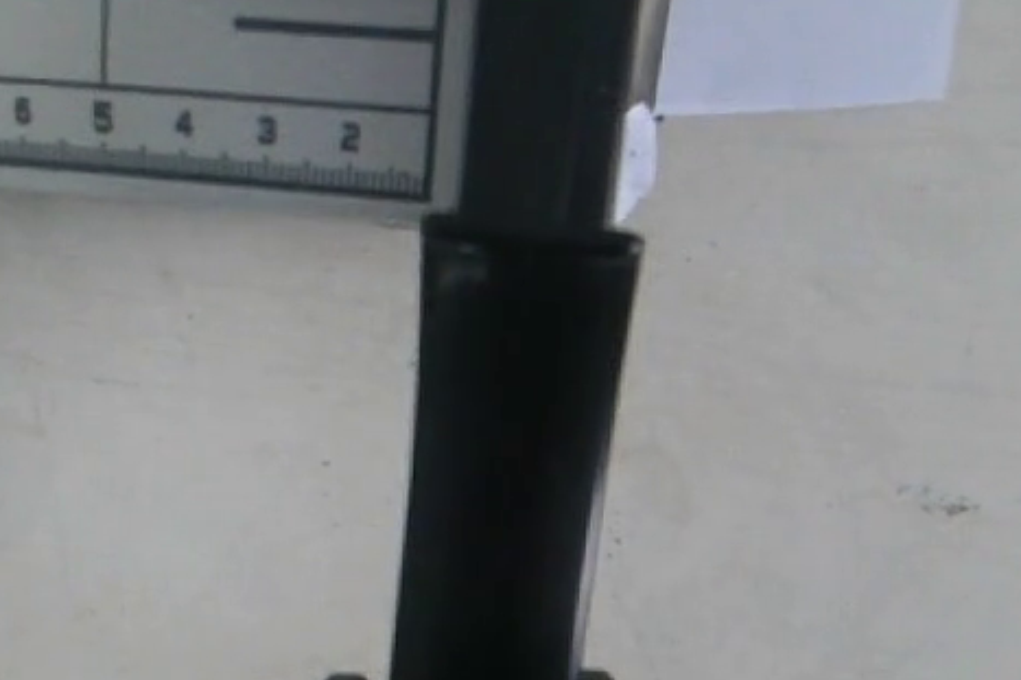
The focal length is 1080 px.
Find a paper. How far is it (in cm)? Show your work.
Position in the image: (807, 49)
Endpoints: (665, 50), (952, 50)
Span in the image = 952 - 665 = 287 px
Real span: about 3.8 cm
Depth = focal length * real span / span in the image = 1080 * 3.8 / 287 = 14.3 cm
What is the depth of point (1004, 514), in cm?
15.7
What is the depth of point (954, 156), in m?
0.149
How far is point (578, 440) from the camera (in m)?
0.095
